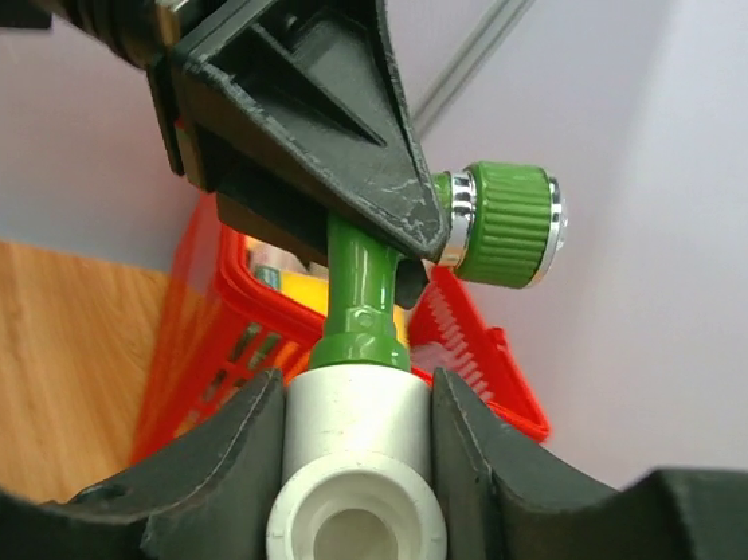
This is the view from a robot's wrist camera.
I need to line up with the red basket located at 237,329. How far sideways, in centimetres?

left: 7.4

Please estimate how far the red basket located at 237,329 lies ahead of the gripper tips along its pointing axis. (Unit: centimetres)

16.1

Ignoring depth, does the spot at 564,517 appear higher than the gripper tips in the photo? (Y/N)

N.

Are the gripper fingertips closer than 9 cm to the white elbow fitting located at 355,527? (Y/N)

Y.

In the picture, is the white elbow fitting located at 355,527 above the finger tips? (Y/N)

N.

